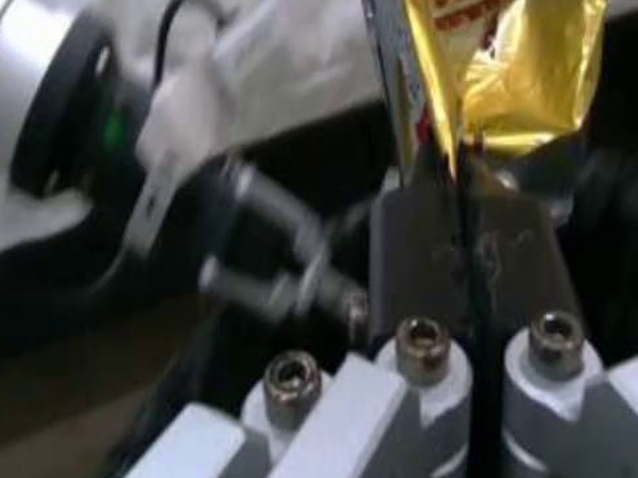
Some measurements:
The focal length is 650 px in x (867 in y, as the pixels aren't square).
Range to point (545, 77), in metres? Estimated at 0.136 metres.
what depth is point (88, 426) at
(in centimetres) Roughly 92.1 centimetres.
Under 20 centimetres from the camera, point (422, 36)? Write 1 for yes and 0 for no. 1
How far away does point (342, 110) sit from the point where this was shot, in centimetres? Point (342, 110) sits about 74.7 centimetres away.
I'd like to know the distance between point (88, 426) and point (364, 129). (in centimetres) Approximately 48.7 centimetres.
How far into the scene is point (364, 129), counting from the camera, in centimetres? That's 77.8 centimetres.
